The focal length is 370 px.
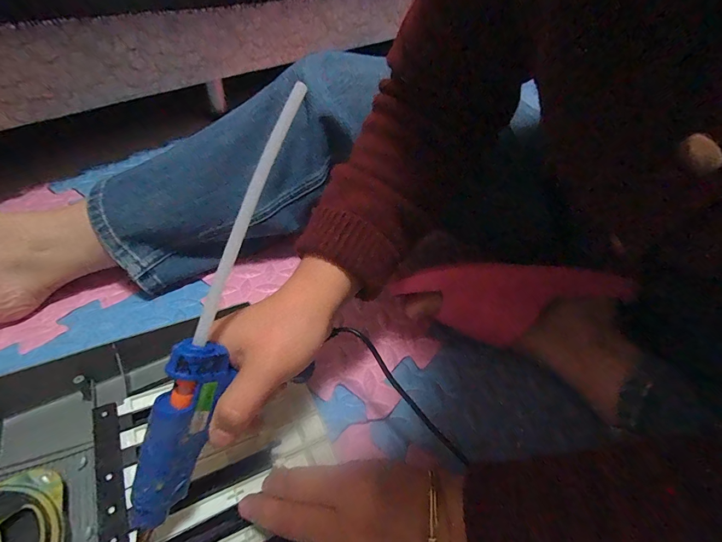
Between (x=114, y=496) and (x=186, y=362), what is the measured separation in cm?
12.4

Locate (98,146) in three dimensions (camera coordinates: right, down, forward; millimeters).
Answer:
(-451, -213, 635)

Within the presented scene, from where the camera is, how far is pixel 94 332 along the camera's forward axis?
37.8cm

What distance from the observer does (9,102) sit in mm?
502

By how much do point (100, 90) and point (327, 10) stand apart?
1.825 feet

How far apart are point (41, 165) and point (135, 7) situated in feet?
0.926

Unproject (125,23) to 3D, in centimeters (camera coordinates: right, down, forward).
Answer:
(-34.3, -36.0, 53.8)

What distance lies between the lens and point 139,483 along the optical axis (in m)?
0.203

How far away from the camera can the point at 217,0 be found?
24.57 inches

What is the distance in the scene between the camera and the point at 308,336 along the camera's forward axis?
23.6 cm

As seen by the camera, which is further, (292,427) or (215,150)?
(215,150)

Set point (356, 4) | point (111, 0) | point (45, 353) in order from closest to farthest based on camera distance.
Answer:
1. point (45, 353)
2. point (111, 0)
3. point (356, 4)

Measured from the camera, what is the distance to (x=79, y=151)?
61.3cm

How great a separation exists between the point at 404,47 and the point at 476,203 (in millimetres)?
145

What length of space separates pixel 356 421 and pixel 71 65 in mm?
622

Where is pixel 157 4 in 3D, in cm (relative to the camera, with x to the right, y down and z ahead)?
(-30.5, -39.9, 55.4)

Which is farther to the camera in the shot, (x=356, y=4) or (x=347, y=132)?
(x=356, y=4)

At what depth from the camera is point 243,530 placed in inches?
9.79

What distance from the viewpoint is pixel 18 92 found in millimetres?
503

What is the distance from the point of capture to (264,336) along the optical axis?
22.7cm

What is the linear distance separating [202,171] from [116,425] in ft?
0.806

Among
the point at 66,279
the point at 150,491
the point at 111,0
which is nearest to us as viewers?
the point at 150,491
